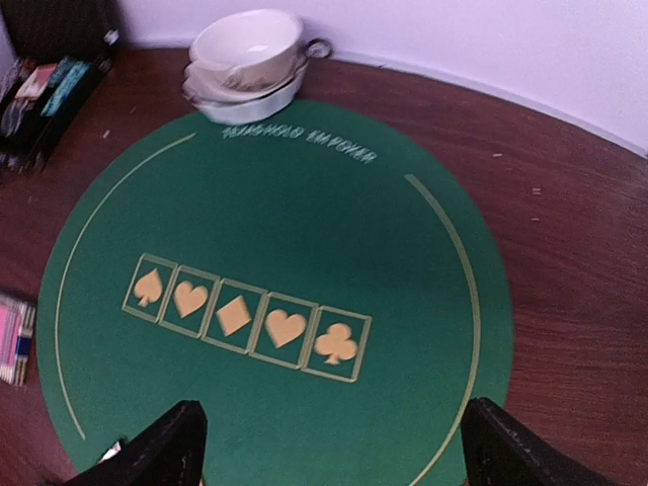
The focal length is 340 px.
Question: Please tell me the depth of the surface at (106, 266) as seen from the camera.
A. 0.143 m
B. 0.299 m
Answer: B

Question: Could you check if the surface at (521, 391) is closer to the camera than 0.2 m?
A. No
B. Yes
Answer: A

